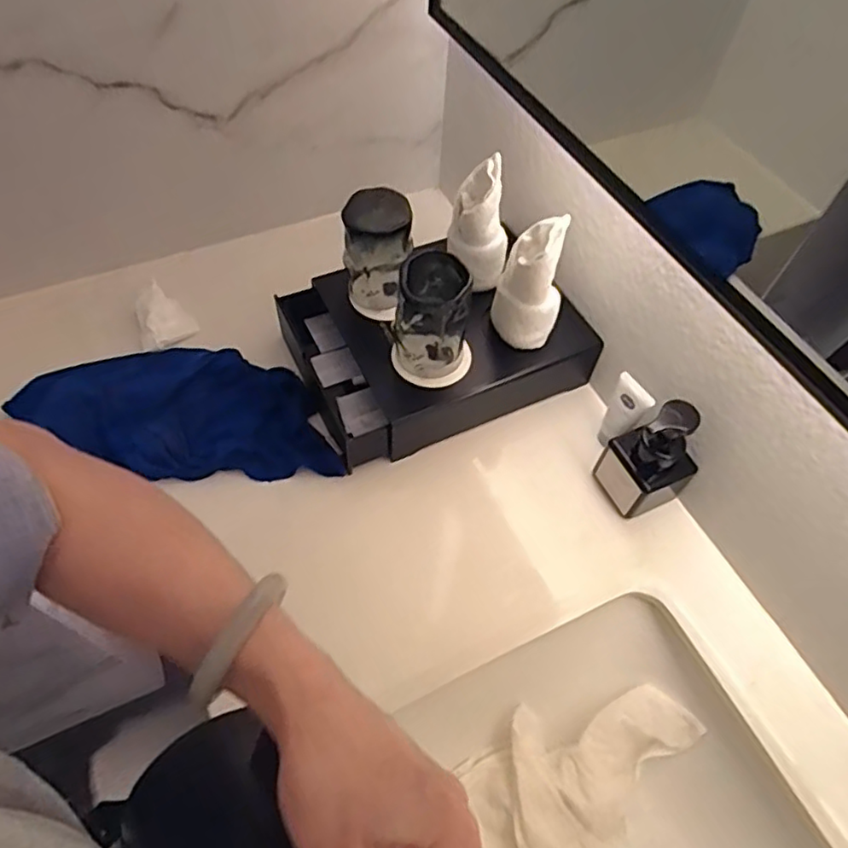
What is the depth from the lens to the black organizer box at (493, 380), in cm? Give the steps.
Edges: (322, 422), (585, 318)
Real size across the line of sight ≈ 33.0 cm
Apparent size = sqrt((585 - 322)^2 + (422 - 318)^2) = 283 px
Focal length ≈ 610 px
Distance = focal length * real size / apparent size = 610 * 33.0 / 283 = 71.1 cm
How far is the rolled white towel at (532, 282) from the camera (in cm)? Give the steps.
Edges: (551, 216), (517, 349)
Real size across the line of sight ≈ 14.0 cm
Apparent size = sqrt((551 - 517)^2 + (349 - 216)^2) = 137 px
Distance = focal length * real size / apparent size = 610 * 14.0 / 137 = 62.3 cm
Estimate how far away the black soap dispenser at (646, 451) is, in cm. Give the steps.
Edges: (598, 485), (700, 416)
Real size across the line of sight ≈ 12.1 cm
Apparent size = sqrt((700 - 598)^2 + (485 - 416)^2) = 123 px
Distance = focal length * real size / apparent size = 610 * 12.1 / 123 = 60.0 cm
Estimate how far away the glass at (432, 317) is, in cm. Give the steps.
Edges: (434, 246), (432, 389)
Real size across the line of sight ≈ 14.5 cm
Apparent size = sqrt((434 - 432)^2 + (389 - 246)^2) = 143 px
Distance = focal length * real size / apparent size = 610 * 14.5 / 143 = 61.9 cm
